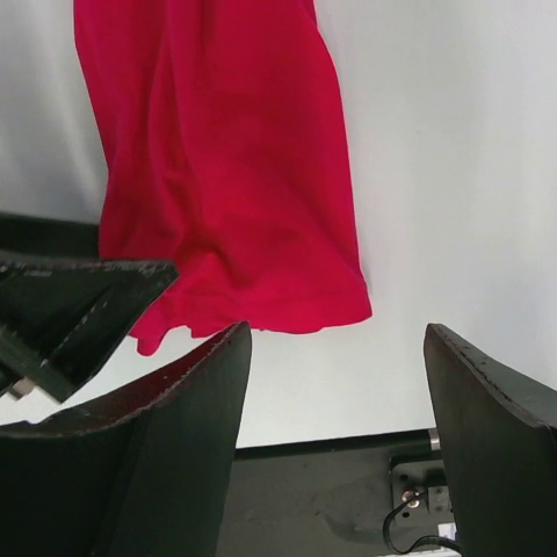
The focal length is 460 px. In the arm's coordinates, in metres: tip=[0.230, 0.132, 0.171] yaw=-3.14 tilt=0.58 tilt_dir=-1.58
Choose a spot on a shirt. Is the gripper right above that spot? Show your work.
Shirt: pixel (219, 174)
Going straight down, the gripper lands at: (337, 241)
Error right in the picture ≈ -0.069 m
Error up in the picture ≈ 0.042 m
Picture right, in the arm's axes = (cos(yaw), sin(yaw)) = (cos(-3.14), sin(-3.14)) = (-1.000, -0.002)
Picture up, in the arm's axes = (-sin(yaw), cos(yaw)) = (0.002, -1.000)
Move = error right × picture right + error up × picture up = -0.069 × (-1.000, -0.002) + 0.042 × (0.002, -1.000) = (0.069, -0.042) m
Target = tip + move = (0.230, 0.132) + (0.069, -0.042) = (0.299, 0.090) m
Length of the move = √(0.069² + (-0.042)²) = 0.081 m
Lined up (within 0.02 m)? 0.081 ≥ 0.02, so no
